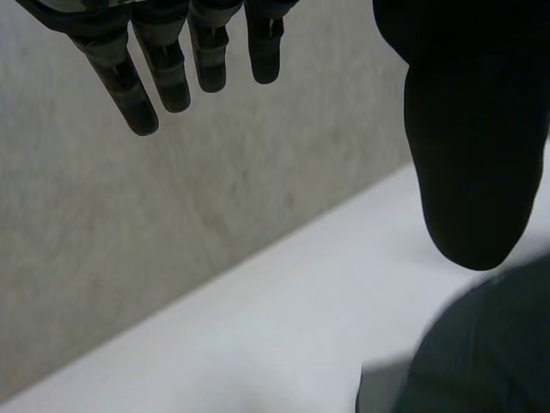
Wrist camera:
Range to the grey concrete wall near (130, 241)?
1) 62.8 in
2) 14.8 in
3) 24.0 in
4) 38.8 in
3
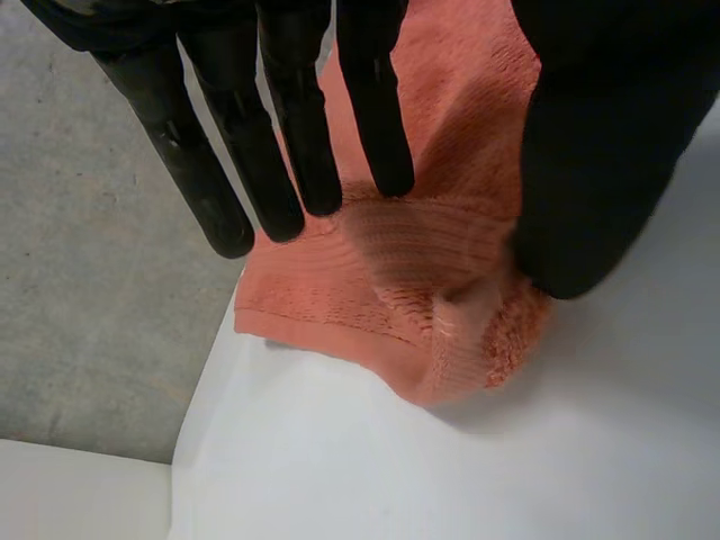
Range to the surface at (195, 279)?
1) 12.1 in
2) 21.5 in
2
